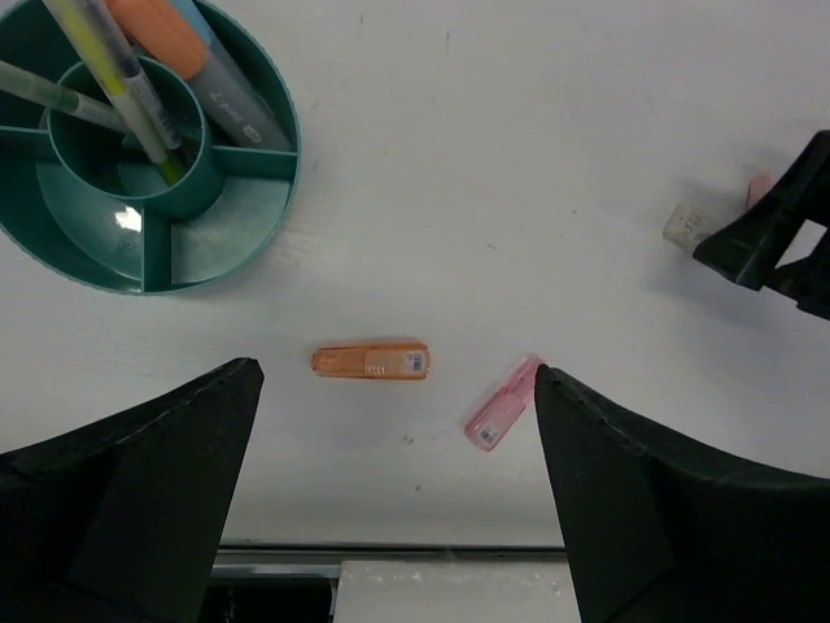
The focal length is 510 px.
Operator: What's the horizontal offset of the orange cap @ (153, 22) from the tool tip in this view (centimeters)? Format: JSON Count left as positive.
Robot: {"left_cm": 10.7}
Operator: how much do we shift the wrist sideways to center the fingers on the teal bowl @ (108, 239)
In centimeters, please. Format: JSON Use signs: + is left.
Robot: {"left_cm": 17.8}
Operator: Distance the end effector must still advance to draw level with the teal bowl @ (108, 239) (centimeters)? Format: JSON
Robot: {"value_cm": 14.3}
Operator: Tell me the along-axis distance from the gripper's tips to the orange cap @ (153, 22). In centimeters, please. Format: JSON
Robot: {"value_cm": 15.1}
Operator: How far forward of the tool tip is the orange highlighter @ (398, 360), along the tool axis (centimeters)? Format: JSON
Robot: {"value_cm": 12.8}
